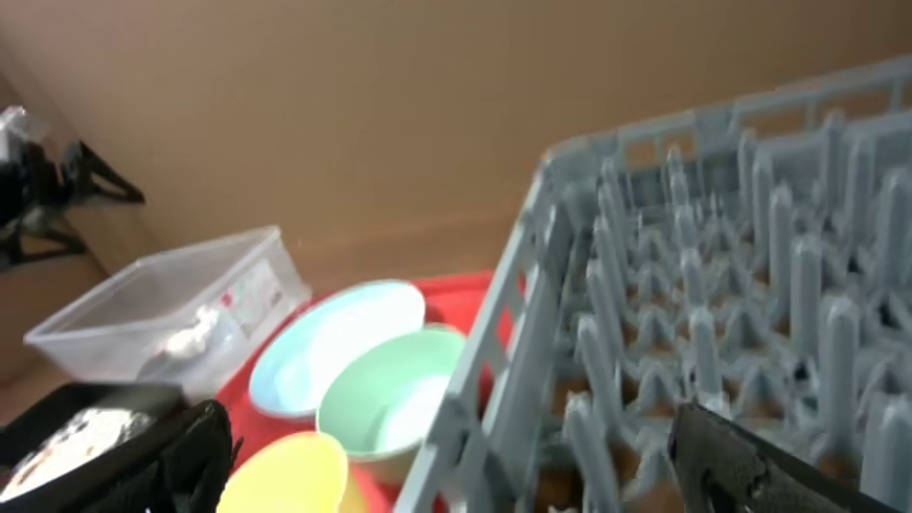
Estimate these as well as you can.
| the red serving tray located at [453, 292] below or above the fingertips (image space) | above |
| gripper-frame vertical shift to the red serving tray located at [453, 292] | down 0.16 meters |
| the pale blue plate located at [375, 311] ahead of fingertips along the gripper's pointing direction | 0.35 meters |
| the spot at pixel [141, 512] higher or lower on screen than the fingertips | lower |
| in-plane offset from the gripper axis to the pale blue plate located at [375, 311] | left 0.08 meters, then down 0.19 meters |
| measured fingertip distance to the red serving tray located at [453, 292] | 0.39 meters |
